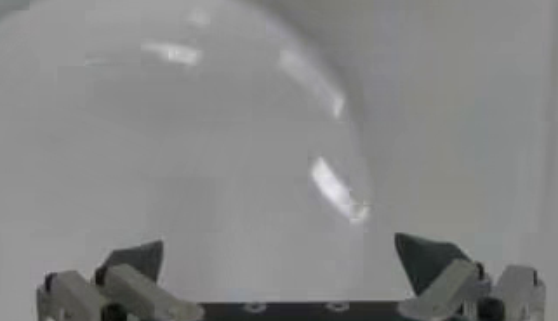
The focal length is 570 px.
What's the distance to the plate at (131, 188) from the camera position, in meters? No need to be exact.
~0.38 m
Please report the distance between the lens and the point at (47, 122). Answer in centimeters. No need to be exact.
~35 cm
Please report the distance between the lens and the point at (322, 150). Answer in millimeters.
~431 mm
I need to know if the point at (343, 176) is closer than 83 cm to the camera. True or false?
true
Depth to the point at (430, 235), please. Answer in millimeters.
~486 mm
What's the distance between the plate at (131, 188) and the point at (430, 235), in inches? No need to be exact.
~10 in
